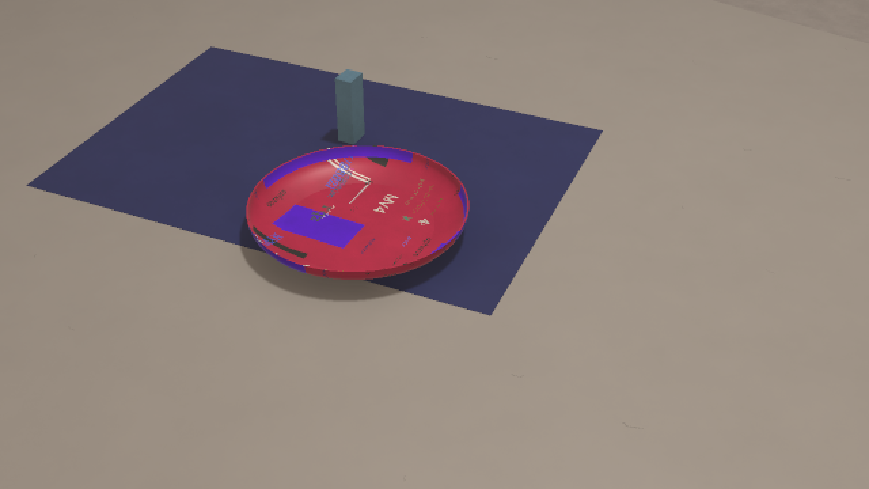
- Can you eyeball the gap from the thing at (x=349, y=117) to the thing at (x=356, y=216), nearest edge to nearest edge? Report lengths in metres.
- 0.04 m.
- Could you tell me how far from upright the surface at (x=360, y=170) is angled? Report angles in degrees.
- 65°.
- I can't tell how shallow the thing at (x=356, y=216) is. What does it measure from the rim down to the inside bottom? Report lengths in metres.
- 0.02 m.
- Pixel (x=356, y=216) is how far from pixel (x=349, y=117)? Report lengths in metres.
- 0.13 m.
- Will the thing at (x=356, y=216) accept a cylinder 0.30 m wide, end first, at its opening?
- No.
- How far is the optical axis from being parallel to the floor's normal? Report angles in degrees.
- 53°.
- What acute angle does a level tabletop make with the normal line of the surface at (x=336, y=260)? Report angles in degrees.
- 90°.
